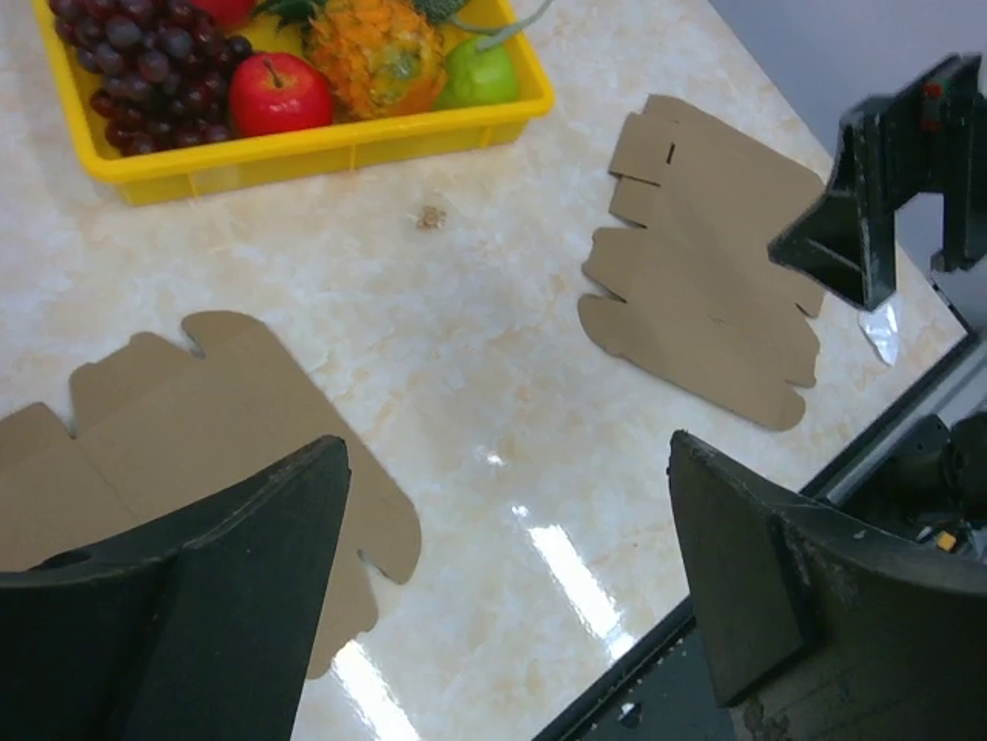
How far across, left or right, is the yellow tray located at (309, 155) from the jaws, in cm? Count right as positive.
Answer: -15.5
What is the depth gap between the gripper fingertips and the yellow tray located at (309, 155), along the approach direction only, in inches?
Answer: 13.7
